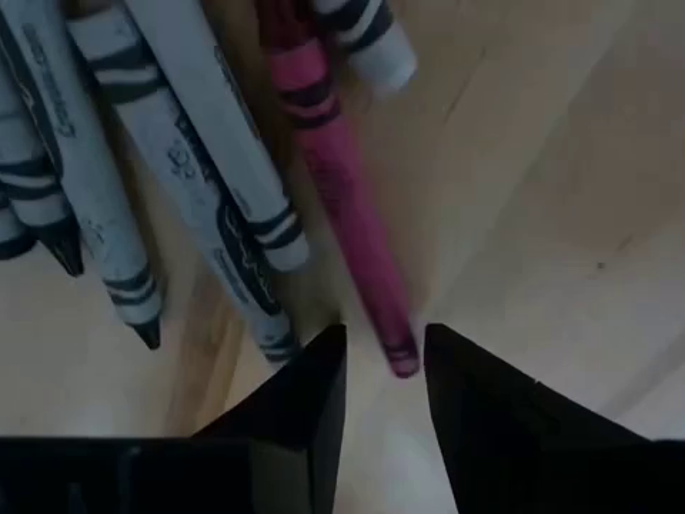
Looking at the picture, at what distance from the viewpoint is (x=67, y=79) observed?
0.062m

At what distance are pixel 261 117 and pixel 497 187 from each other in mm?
47

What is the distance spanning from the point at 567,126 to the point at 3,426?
0.473 feet

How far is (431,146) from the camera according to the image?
0.083 metres

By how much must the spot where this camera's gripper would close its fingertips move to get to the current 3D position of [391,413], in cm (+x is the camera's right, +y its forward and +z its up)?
(0.4, 2.7, -2.7)

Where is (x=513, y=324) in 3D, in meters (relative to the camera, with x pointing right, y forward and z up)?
(0.044, 0.119, -0.017)

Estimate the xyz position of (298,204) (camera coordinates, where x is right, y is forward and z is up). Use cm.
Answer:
(-0.8, 8.7, 1.0)

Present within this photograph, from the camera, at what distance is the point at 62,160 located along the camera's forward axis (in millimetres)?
68

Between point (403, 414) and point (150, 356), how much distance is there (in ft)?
0.242

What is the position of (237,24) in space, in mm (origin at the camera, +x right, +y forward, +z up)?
(-15, 66, 33)

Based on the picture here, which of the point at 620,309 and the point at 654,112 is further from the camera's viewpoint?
the point at 620,309

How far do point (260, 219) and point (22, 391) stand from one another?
7.7 centimetres

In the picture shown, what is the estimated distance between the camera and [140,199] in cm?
8.0

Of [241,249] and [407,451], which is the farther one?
[407,451]

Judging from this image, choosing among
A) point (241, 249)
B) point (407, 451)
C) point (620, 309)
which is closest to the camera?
point (241, 249)

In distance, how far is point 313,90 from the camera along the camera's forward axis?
0.067 m

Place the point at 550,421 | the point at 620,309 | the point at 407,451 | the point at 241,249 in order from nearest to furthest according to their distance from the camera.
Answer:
the point at 550,421 < the point at 241,249 < the point at 620,309 < the point at 407,451

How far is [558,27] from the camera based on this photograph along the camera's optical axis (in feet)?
0.240

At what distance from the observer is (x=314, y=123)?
7.0cm

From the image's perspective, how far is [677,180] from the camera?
97 mm

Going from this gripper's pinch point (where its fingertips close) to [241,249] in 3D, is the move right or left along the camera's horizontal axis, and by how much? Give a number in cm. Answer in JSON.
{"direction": "left", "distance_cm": 2.9}

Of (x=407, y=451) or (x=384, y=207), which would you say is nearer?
(x=384, y=207)

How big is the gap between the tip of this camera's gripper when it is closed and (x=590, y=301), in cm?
5.3

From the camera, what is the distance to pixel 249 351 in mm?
110

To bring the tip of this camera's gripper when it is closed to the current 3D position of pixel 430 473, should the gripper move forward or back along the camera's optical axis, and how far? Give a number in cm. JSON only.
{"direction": "forward", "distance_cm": 5.6}
